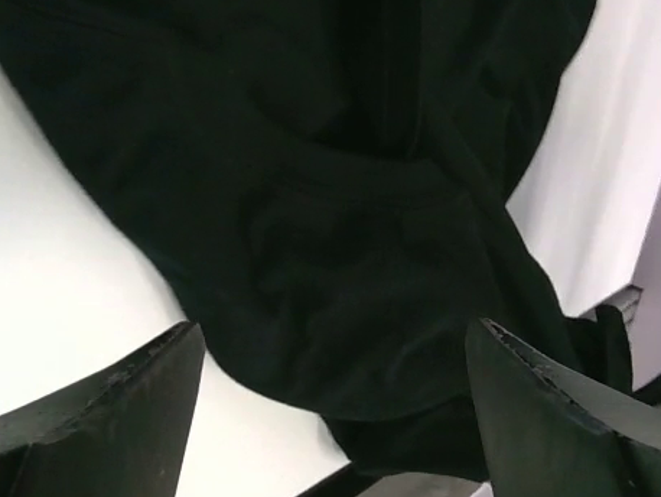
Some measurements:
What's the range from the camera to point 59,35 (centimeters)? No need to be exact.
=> 17 cm
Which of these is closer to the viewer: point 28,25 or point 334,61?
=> point 28,25
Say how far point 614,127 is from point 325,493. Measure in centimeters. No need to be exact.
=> 41 cm
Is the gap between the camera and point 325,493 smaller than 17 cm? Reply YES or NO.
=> NO
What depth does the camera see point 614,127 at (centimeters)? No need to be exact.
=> 51 cm
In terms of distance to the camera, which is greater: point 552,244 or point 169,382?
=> point 552,244
